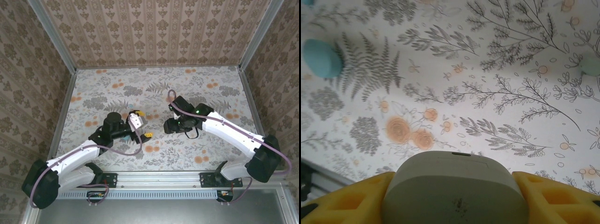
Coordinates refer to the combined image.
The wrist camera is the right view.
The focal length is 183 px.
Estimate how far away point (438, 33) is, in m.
0.226
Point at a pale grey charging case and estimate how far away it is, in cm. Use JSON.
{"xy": [455, 187], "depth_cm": 6.5}
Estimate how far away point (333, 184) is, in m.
0.319
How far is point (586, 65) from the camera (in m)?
0.187
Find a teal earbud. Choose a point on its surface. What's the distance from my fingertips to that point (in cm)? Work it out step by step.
Where the fingertips would meet: pixel (454, 181), depth: about 9.3 cm
Teal earbud: pixel (319, 58), depth: about 25.3 cm
Ahead = object depth - fingertip depth = 25.3 - 9.3 = 16.0 cm
Right of the fingertips: about -18.6 cm
Down from the fingertips: about -11.1 cm
Straight-line distance = sqrt(ahead^2 + right^2 + down^2) = sqrt(16.0^2 + (-18.6)^2 + (-11.1)^2) = 26.9 cm
